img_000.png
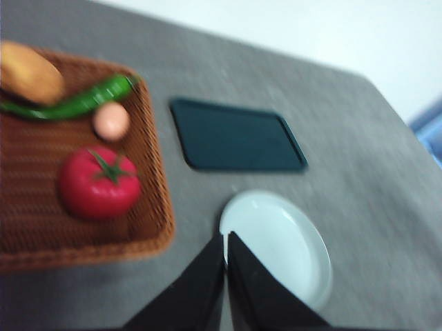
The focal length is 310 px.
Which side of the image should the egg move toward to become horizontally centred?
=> right
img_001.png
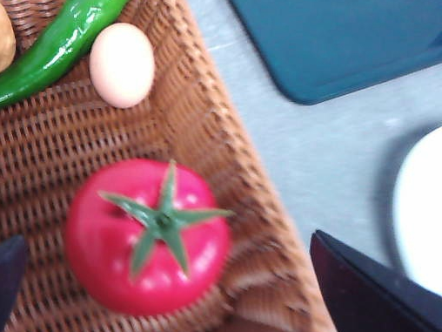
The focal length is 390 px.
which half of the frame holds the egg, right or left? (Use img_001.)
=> left
